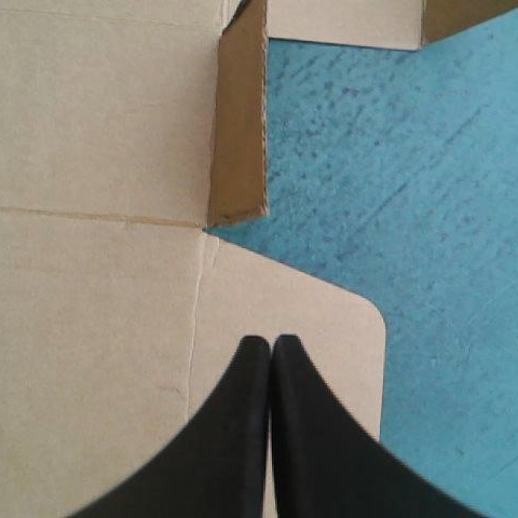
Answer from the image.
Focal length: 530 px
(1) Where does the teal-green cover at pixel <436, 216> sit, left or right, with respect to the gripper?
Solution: Right.
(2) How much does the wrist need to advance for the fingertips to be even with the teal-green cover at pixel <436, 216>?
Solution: 16.1 centimeters.
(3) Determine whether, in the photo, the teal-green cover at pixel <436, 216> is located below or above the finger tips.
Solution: Above.
